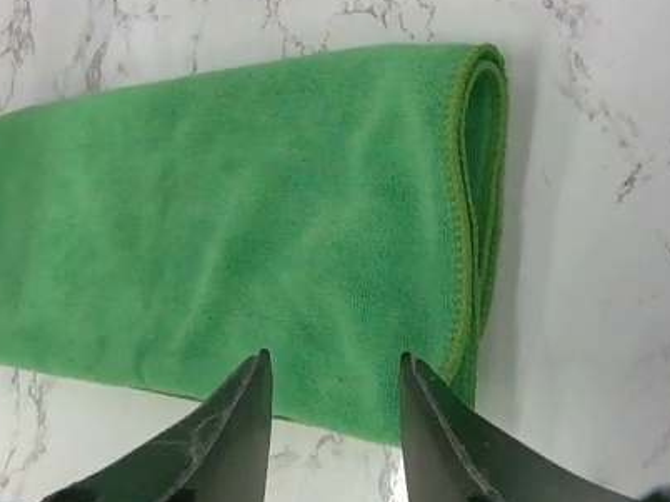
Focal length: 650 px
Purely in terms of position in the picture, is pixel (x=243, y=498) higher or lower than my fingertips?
Lower
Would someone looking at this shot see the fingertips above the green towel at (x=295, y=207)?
No
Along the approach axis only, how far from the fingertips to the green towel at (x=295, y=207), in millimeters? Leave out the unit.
105
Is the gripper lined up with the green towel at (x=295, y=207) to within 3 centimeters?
No
